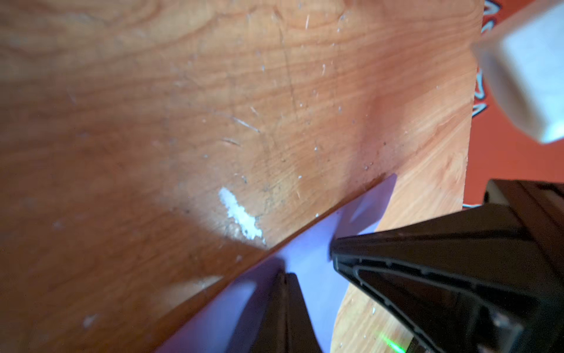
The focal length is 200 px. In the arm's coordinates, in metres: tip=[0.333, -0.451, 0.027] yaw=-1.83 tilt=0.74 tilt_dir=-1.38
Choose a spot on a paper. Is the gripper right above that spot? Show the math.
Paper: at (308, 259)
Spot straight below the gripper: (278, 279)
Error right in the picture ~ 0.020 m
Error up in the picture ~ 0.002 m
Picture right, in the arm's axes = (cos(yaw), sin(yaw)) = (cos(-1.83), sin(-1.83)) = (-0.256, -0.967)
Picture up, in the arm's axes = (-sin(yaw), cos(yaw)) = (0.967, -0.256)
Move = error right * picture right + error up * picture up = 0.020 * (-0.256, -0.967) + 0.002 * (0.967, -0.256) = (-0.003, -0.020) m
Target = tip + move = (0.333, -0.451) + (-0.003, -0.020) = (0.330, -0.471) m
Distance to move = sqrt((-0.003)**2 + (-0.020)**2) = 0.02022 m
Lined up (within 0.02 m)? 0.02022 >= 0.02, so no
